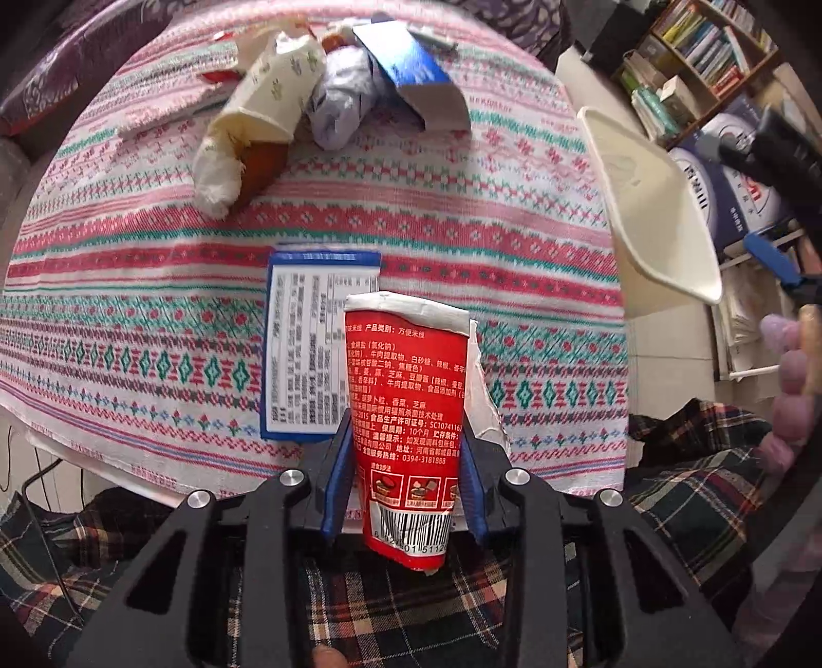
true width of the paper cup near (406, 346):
34mm
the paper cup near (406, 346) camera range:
92mm
